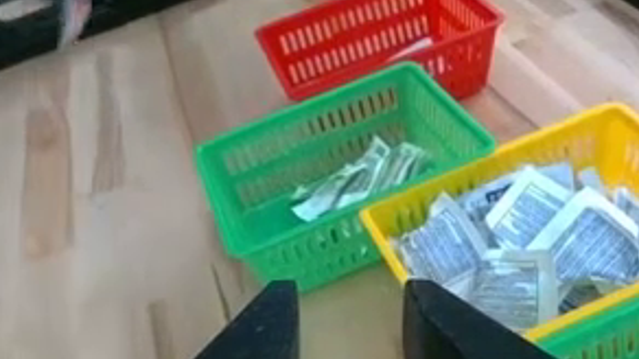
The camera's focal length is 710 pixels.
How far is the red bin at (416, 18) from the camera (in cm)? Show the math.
True size ~ 17.2 cm
Edge pixels: (257, 34), (495, 31)
Size in the image = sqrt((495 - 257)**2 + (34 - 31)**2) = 238 px
Distance from the camera = focal length * true size / size in the image = 710 * 17.2 / 238 = 51.3 cm
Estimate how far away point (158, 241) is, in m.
0.464
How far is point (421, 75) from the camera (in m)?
0.426
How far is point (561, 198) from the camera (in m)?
0.323
